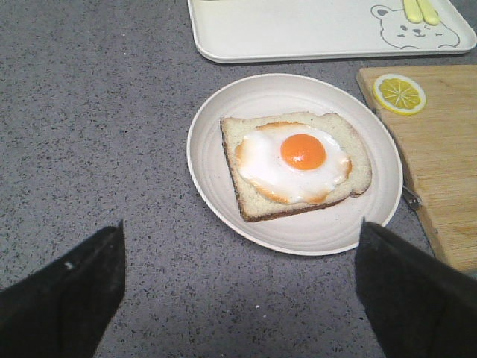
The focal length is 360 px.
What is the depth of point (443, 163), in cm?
36.4
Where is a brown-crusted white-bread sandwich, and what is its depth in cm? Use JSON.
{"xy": [256, 206], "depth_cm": 30.7}
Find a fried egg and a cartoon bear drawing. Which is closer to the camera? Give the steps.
Fried egg: pixel (294, 162), depth ≈ 32.6 cm
Cartoon bear drawing: pixel (403, 33), depth ≈ 48.8 cm
Depths: 32.6 < 48.8
Closer: fried egg
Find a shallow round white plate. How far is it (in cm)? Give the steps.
Position in the image: (325, 231)
Edge pixels: (196, 115), (393, 213)
Size in the image = sqrt((393 - 196)^2 + (213 - 115)^2) = 220 px
Physical size ≈ 19.4 cm
Depth = focal length * physical size / size in the image = 360 * 19.4 / 220 = 31.7 cm
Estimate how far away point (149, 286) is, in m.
0.28
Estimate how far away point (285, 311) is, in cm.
28.1
